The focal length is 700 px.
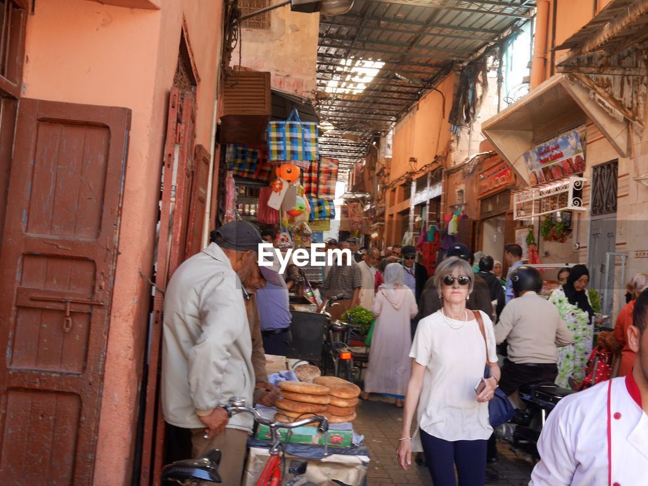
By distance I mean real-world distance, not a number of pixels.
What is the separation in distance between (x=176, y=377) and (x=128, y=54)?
1718 millimetres

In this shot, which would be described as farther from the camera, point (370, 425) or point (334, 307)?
point (334, 307)

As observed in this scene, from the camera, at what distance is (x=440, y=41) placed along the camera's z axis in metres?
17.7

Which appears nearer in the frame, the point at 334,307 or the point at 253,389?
the point at 253,389

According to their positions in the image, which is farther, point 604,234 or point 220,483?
point 604,234

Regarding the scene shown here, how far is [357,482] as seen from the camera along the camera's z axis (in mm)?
3880

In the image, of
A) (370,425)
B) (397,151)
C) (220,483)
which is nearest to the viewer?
(220,483)

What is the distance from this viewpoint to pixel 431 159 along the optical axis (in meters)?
23.1

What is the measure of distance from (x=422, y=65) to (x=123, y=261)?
58.5 ft

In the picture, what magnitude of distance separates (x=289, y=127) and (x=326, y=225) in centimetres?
556

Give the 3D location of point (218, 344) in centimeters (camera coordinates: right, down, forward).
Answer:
(-52, 50, 345)

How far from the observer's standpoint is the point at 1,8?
341cm

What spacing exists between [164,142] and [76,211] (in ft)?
2.42

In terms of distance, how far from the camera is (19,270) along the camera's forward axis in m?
3.51

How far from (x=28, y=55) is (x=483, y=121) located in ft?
54.5

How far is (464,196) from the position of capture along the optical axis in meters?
19.6

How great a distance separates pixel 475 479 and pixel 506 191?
43.3 ft

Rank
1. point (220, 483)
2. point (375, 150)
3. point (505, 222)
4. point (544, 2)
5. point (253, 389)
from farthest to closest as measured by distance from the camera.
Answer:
point (375, 150), point (505, 222), point (544, 2), point (253, 389), point (220, 483)

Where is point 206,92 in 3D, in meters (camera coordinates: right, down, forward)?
(-1.15, -1.48, 6.93)

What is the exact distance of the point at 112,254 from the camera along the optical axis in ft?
11.7

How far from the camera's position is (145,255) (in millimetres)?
3835

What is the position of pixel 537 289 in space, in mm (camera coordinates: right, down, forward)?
(1945, 419, 6225)

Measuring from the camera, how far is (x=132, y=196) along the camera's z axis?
3683mm
